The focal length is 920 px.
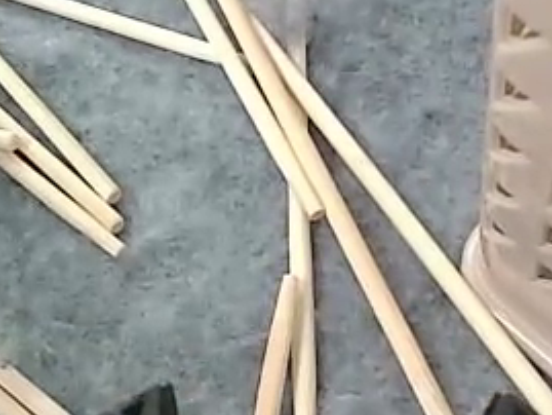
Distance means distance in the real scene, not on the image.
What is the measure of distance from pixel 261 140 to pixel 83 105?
0.057 m

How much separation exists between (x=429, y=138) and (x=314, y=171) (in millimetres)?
33

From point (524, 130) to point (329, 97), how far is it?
10.8 cm

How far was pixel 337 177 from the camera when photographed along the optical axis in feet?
0.833

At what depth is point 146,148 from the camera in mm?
266

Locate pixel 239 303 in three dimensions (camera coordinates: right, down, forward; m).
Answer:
(-0.009, 0.024, 0.236)

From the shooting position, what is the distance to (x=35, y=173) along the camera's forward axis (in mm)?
265

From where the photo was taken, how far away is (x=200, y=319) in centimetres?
23.4

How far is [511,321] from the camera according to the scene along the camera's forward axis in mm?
215

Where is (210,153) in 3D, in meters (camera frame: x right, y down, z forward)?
(-0.019, -0.015, 0.262)

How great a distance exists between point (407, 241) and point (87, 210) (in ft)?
0.290

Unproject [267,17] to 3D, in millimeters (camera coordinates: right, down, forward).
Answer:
(-3, -59, 290)

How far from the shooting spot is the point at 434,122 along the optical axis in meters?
0.258

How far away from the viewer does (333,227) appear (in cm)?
24.3

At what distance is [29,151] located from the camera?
271mm

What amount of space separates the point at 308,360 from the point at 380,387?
18 mm

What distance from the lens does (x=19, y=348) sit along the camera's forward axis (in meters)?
0.236
